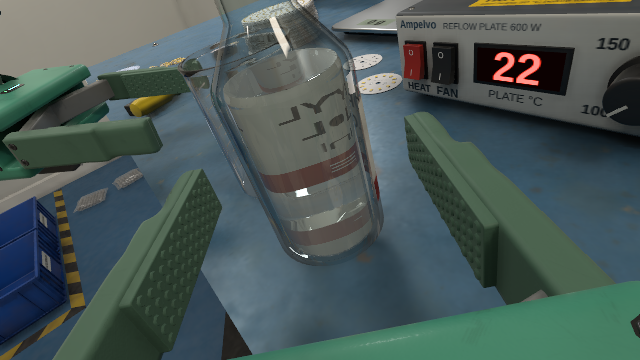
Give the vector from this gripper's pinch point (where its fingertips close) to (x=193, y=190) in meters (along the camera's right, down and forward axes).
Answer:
(-0.044, 0.012, -0.017)

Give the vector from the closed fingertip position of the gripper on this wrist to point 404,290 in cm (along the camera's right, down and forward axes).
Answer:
(4.4, 5.9, 0.4)

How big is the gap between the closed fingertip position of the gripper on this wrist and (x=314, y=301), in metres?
0.07

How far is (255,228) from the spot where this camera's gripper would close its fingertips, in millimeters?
83

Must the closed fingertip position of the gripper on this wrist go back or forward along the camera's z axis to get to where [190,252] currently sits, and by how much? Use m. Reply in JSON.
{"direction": "back", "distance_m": 0.030}

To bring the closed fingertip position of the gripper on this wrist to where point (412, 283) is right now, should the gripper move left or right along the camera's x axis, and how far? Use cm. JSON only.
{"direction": "right", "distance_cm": 4.8}

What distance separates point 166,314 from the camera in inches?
3.71

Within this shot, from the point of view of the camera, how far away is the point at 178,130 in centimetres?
37.9

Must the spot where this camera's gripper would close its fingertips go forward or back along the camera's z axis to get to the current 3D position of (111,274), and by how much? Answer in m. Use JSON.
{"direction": "back", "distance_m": 0.052}

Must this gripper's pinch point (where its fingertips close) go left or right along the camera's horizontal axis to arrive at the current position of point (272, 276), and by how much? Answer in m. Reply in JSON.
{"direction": "left", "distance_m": 0.020}

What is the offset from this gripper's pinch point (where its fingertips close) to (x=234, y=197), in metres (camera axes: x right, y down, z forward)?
(-0.057, 0.021, 0.098)

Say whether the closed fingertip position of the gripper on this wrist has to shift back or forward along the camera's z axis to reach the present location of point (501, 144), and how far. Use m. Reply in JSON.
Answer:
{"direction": "forward", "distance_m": 0.067}

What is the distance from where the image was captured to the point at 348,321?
14.5 centimetres

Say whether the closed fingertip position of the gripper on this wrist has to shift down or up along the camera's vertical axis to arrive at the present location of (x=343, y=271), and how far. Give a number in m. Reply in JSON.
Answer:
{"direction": "down", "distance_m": 0.055}

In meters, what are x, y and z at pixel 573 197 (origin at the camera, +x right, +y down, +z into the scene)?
(0.128, 0.009, 0.166)

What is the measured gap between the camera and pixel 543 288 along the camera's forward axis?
0.200 feet

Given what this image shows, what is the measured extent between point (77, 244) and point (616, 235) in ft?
6.62

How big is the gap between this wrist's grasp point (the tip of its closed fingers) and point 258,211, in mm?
90

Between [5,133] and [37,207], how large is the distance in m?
1.97

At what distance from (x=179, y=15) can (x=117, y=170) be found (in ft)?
3.78
